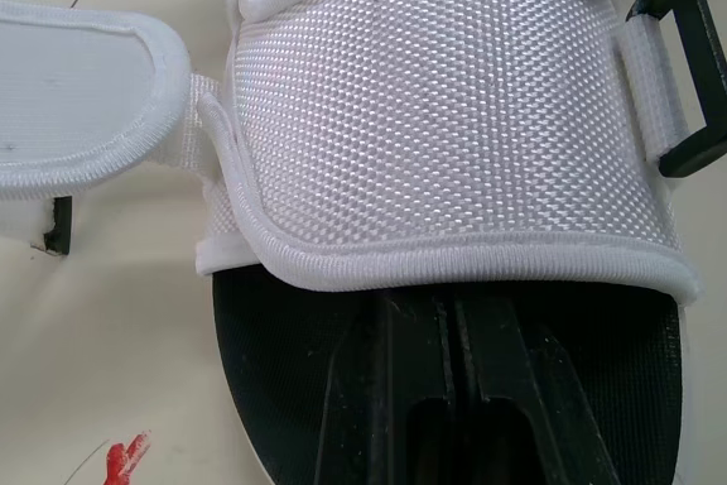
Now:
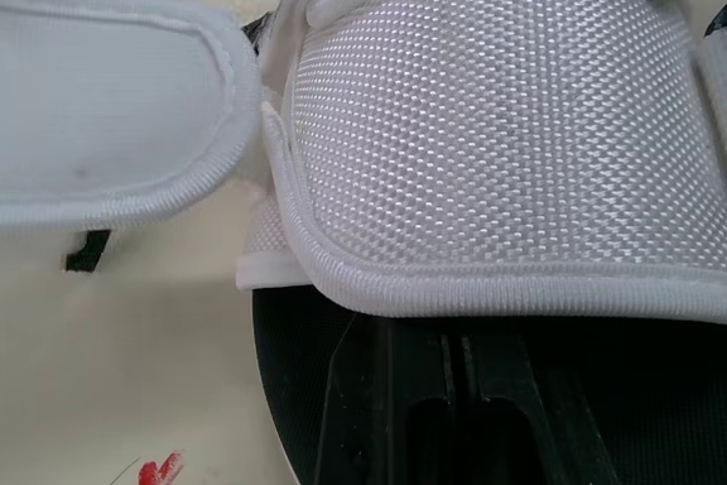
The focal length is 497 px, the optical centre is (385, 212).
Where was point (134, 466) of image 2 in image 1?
[102, 448]
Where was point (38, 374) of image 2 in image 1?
[5, 365]
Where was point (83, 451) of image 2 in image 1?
[52, 437]
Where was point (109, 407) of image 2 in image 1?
[76, 393]
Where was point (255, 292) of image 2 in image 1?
[214, 275]
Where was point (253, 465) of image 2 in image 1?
[215, 441]
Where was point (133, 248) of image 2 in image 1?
[96, 237]
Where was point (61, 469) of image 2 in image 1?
[30, 455]
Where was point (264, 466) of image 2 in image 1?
[226, 441]
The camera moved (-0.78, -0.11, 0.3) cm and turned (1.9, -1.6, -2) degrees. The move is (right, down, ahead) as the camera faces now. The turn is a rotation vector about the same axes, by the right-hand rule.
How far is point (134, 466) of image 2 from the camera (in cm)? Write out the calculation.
Match in image 1: (102, 448)
Lens distortion: small
With the camera's turn undone = (102, 448) rotated by (-1.9, 1.6, 2) degrees = (107, 455)
Parallax in x = 107 − 134 = -27 px
Pixels from centre = 107 − 385 = -278 px
Depth = (focal length × move right − pixels from centre × move ahead) / parallax = (497 × (-0.78) − (-278) × 0.3) / (-27) = (-387.66 − (-83.4)) / (-27) = -304.26 / (-27) = 11.3 cm
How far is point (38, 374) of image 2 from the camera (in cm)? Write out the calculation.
Match in image 1: (5, 365)
Lens distortion: too large to triangulate
Depth ≈ 13.1 cm
